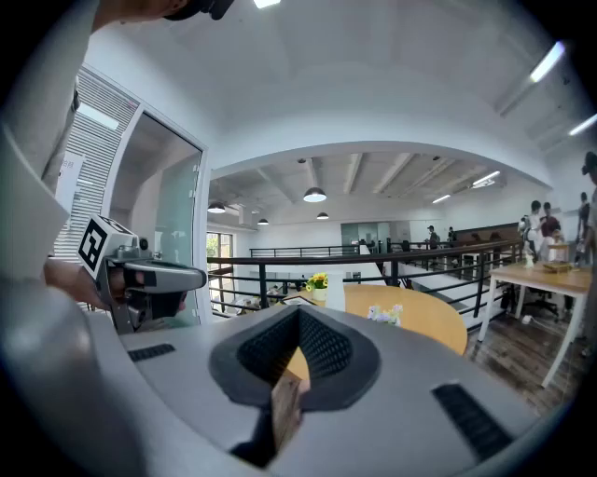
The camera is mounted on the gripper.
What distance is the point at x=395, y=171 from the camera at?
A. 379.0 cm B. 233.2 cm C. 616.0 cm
A
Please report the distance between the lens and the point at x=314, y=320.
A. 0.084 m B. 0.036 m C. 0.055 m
A
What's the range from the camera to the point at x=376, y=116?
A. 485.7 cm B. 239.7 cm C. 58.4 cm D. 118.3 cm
D
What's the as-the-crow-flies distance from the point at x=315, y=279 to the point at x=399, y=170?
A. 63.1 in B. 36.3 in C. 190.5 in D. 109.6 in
C
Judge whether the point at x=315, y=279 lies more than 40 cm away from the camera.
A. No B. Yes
B
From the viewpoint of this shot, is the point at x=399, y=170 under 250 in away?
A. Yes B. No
A
